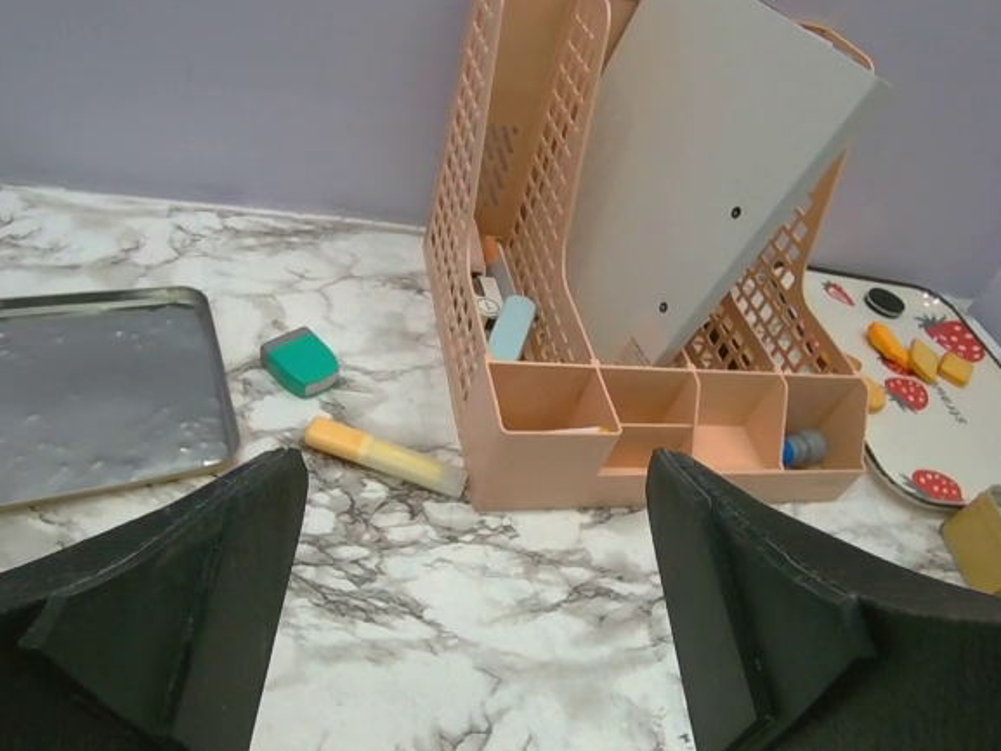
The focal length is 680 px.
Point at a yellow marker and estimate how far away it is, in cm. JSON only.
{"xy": [332, 437], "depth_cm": 47.7}
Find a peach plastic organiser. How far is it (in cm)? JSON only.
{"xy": [528, 450], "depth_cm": 44.2}
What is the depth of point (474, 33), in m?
0.526
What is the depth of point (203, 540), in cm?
9.9
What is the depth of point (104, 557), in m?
0.086
